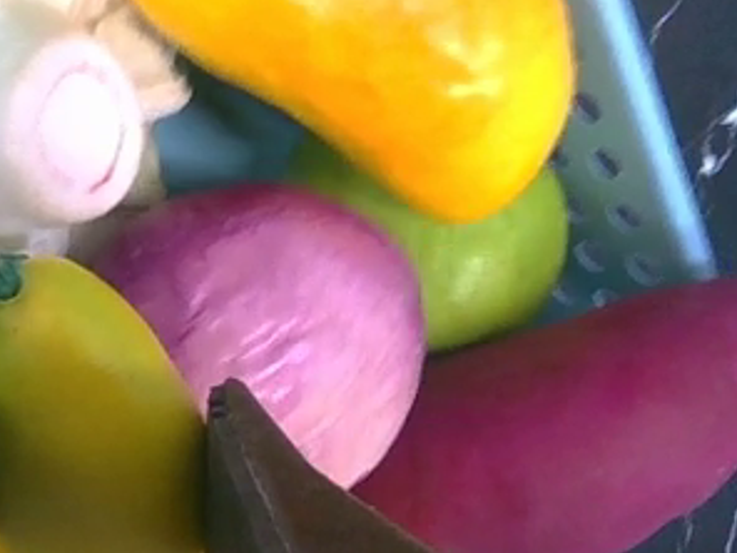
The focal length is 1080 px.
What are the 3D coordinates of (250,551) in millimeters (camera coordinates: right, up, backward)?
(-10, -22, -89)

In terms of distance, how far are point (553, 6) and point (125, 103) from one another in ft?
0.268

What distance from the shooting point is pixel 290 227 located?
191mm

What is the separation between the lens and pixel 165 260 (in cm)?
18.1

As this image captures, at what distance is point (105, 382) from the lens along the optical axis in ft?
0.399

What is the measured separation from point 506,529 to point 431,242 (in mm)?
59

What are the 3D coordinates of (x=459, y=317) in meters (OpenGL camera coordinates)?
(0.018, -0.009, -0.244)

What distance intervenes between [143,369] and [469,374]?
0.394 ft

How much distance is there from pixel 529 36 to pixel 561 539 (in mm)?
99

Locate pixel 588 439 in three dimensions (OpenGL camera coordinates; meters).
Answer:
(0.041, -0.032, -0.225)

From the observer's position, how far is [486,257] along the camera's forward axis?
0.791 ft

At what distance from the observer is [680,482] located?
23.2cm

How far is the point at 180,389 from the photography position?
130 millimetres

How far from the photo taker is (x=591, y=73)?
253 millimetres

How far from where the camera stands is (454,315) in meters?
0.243

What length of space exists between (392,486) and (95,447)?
4.47 inches

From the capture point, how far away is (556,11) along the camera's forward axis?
211 millimetres
